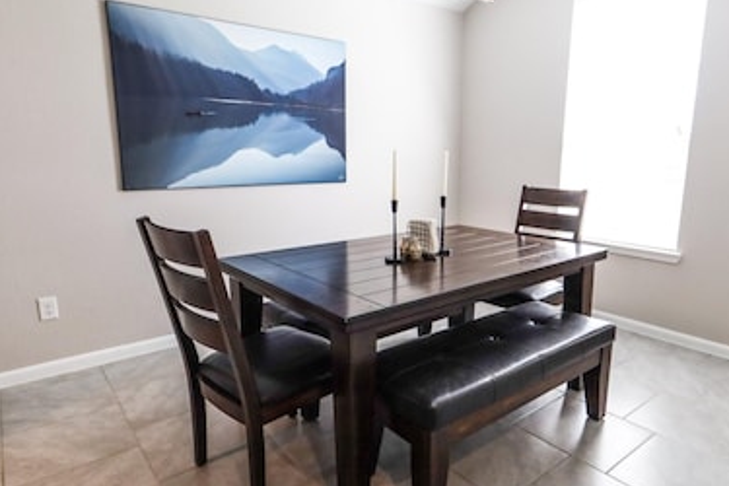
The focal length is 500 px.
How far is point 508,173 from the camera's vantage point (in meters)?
3.73

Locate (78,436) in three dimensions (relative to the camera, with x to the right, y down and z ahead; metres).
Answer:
(-1.15, 0.79, 2.11)

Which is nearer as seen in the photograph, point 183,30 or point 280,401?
point 280,401

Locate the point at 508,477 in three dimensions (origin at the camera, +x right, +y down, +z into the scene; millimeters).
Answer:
(525, 845, 1740)

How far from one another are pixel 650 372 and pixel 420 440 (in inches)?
67.0

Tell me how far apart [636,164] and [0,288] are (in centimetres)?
356

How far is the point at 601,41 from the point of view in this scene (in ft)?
10.3

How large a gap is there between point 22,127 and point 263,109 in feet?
3.83

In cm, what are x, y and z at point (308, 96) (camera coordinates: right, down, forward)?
(-34, -92, 317)

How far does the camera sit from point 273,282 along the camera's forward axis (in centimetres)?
171

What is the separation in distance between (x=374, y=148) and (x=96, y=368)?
2.18 meters

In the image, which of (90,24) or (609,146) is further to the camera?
(609,146)

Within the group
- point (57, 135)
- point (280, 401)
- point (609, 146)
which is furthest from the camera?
point (609, 146)

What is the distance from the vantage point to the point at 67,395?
2445mm

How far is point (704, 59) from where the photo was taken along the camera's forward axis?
2578 mm

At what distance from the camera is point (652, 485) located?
5.46ft

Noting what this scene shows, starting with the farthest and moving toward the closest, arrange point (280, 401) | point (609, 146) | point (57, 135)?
1. point (609, 146)
2. point (57, 135)
3. point (280, 401)

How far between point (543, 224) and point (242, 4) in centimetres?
209

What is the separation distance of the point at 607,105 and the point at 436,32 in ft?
4.59

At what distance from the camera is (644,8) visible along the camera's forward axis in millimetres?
2905

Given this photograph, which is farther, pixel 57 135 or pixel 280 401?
pixel 57 135

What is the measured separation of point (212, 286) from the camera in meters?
1.39

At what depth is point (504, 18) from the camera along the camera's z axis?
3.59 meters
